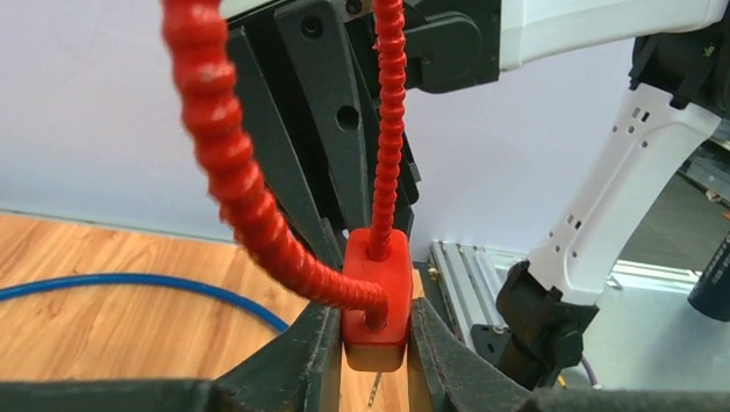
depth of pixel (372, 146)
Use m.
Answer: It's roughly 0.195 m from the lens.
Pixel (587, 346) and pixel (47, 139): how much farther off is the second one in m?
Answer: by 0.612 m
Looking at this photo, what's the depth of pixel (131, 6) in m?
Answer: Close to 0.641 m.
